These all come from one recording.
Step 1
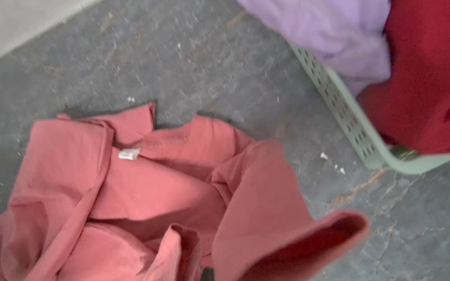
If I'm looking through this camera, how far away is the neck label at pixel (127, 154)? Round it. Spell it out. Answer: thirty-two centimetres
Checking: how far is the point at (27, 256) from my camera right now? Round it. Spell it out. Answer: thirty-one centimetres
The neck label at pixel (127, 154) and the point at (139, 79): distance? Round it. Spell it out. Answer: twelve centimetres
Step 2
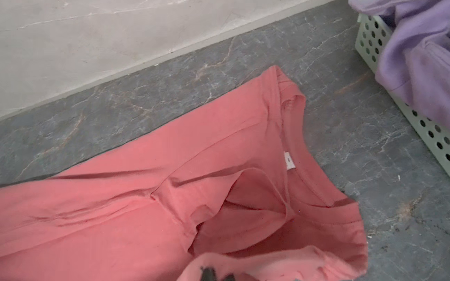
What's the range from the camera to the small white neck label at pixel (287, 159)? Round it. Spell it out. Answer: thirty-four centimetres
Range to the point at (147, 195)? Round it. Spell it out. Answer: thirty-seven centimetres
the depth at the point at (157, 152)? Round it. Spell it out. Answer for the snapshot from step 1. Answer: thirty-one centimetres
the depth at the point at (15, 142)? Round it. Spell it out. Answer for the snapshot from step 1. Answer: forty-two centimetres
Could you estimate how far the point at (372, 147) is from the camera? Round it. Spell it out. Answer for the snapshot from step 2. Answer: thirty-two centimetres
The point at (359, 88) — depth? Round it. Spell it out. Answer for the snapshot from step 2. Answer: thirty-five centimetres
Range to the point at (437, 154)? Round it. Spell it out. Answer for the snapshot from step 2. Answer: twenty-eight centimetres
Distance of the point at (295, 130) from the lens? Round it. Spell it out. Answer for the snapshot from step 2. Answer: thirty-five centimetres
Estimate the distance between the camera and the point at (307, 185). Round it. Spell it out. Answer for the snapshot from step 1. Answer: twenty-seven centimetres
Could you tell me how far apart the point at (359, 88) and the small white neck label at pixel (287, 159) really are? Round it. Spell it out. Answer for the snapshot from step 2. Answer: fourteen centimetres
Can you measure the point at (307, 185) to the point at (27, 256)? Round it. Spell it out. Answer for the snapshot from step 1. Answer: thirty-eight centimetres
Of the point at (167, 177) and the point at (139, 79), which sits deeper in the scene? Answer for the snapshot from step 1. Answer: the point at (139, 79)
